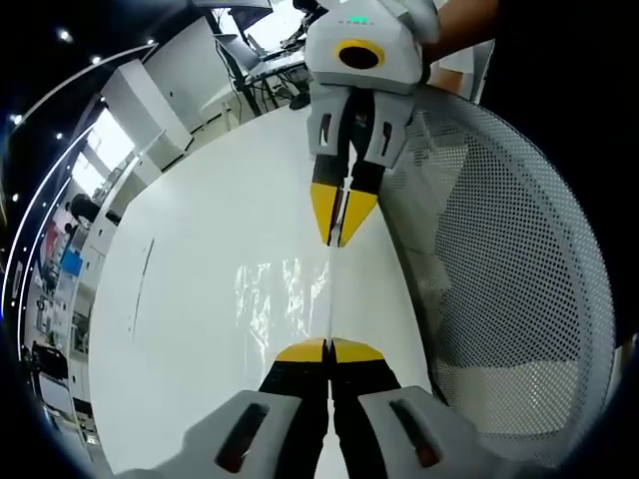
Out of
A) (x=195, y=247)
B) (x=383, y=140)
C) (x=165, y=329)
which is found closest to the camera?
(x=383, y=140)

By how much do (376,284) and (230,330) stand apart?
0.689 ft

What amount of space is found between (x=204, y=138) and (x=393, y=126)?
3.875 metres

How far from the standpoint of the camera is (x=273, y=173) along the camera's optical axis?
0.415 m

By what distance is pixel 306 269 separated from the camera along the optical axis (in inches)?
10.87

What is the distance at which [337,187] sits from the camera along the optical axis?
0.157m

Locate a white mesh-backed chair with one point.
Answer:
[509, 279]

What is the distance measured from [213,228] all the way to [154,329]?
260 mm

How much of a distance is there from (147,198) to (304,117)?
2.590 ft

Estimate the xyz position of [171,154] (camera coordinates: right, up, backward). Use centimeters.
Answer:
(-270.7, 152.8, -274.6)

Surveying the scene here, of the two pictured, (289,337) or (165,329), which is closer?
(289,337)

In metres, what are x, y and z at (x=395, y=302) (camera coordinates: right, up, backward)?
(0.077, -0.068, -0.220)

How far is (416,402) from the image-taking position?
0.049 meters

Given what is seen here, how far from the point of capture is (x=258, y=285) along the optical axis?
0.935ft

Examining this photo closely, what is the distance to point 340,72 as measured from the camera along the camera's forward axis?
10.8 centimetres

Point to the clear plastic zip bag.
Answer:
(285,299)

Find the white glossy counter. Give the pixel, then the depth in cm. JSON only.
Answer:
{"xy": [190, 299], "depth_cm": 31.1}

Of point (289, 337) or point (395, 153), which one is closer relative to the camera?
point (395, 153)

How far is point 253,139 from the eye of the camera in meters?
0.551

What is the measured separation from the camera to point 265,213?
35.6 centimetres
